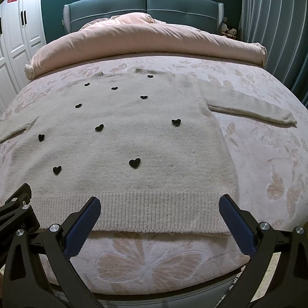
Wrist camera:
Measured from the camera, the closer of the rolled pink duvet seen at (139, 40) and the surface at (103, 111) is the surface at (103, 111).
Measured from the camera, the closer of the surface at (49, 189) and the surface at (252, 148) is the surface at (49, 189).
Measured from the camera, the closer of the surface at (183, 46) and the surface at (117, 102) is the surface at (117, 102).
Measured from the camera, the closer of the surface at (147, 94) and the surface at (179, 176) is the surface at (179, 176).
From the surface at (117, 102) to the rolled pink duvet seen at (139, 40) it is 52.8 cm.
